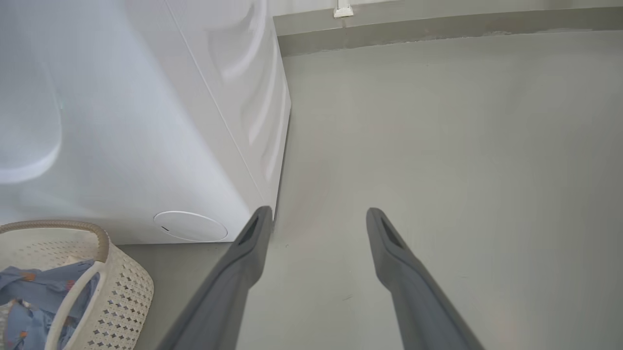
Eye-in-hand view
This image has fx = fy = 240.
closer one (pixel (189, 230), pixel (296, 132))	pixel (189, 230)
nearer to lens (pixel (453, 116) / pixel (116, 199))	pixel (116, 199)
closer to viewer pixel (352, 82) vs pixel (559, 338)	pixel (559, 338)
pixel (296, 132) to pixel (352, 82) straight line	259 mm
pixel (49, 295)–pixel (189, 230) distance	204 mm
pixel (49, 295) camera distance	315 mm
